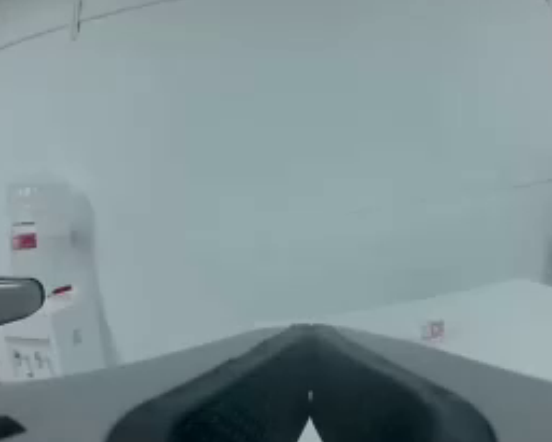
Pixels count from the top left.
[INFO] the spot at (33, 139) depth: 4.5 ft
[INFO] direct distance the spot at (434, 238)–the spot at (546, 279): 2.0 ft
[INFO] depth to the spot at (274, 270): 4.2 ft
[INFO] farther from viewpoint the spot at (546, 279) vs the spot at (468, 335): The spot at (546, 279)
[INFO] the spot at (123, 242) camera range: 4.3 ft
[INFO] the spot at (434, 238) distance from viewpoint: 4.0 ft
